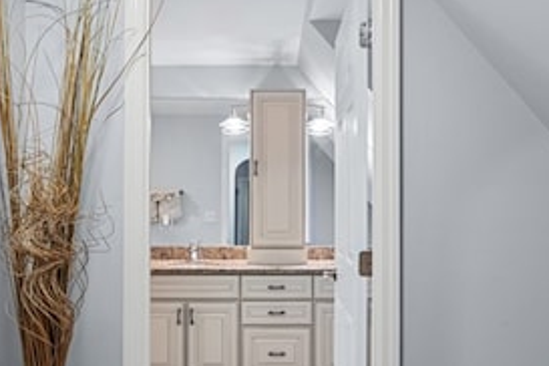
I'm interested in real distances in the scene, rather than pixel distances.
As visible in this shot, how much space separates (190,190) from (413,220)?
2.95m

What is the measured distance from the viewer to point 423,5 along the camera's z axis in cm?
233

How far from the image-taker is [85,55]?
2137 millimetres

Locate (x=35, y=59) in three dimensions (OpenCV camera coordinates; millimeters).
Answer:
(-793, -405, 2346)

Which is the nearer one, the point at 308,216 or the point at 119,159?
the point at 119,159

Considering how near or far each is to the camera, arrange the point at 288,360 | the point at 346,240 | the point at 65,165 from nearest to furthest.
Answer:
the point at 65,165 → the point at 346,240 → the point at 288,360

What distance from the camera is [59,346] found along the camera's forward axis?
2.03 m

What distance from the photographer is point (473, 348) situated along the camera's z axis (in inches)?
89.7

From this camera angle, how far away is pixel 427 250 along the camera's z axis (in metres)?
2.29

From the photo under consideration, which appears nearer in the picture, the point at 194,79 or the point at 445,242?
the point at 445,242

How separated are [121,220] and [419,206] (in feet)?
3.22

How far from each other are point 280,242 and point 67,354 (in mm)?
2645

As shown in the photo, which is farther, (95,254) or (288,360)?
(288,360)

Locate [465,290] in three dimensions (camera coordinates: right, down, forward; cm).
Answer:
(62, 36, 229)

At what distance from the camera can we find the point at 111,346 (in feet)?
7.58

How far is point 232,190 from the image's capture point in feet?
16.4

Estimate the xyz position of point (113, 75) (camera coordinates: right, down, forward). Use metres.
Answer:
(-0.53, -0.35, 2.34)

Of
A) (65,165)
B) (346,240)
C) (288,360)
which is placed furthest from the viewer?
(288,360)

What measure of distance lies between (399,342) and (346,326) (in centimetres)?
55

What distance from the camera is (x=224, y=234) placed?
5.03 metres

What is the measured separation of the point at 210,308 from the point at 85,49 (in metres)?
2.56

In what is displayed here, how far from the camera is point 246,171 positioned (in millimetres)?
4982

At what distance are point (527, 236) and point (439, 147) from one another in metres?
0.41
